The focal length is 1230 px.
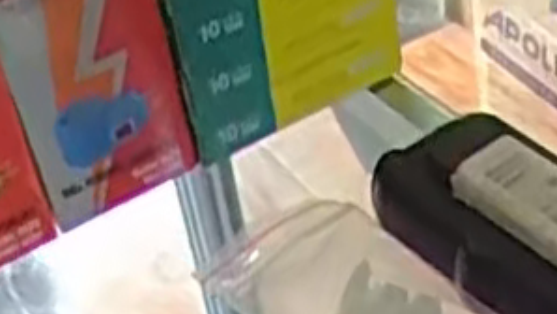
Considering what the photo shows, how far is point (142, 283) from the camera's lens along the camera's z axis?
4.613 feet

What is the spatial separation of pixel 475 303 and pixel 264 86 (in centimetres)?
10.6

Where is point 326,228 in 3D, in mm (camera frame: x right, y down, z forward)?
(14, 21, 365)

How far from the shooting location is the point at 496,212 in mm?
342

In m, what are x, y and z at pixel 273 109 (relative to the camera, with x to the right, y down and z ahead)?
(-0.001, -0.016, 0.413)

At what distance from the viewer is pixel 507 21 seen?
1.332 m

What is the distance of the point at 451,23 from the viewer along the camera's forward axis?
1663mm

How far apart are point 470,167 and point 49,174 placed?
0.416 ft

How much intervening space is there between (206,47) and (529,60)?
3.369ft

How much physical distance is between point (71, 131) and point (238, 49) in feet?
0.185

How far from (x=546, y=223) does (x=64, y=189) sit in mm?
148

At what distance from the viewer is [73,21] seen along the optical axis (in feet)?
1.166

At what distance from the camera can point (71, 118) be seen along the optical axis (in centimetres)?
37.2

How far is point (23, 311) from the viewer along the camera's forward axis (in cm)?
126.6

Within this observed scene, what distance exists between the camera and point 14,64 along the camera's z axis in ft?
1.157

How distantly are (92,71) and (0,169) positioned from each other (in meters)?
0.038

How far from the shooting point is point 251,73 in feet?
1.293

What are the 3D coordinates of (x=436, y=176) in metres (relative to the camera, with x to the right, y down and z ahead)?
(0.046, 0.006, 0.360)
